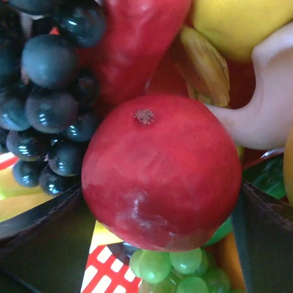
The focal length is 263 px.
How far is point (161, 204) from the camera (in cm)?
9.8
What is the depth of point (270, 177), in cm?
14.4
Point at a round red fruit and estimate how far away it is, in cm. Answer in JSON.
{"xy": [161, 171], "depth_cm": 9.7}
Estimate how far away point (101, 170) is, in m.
0.10
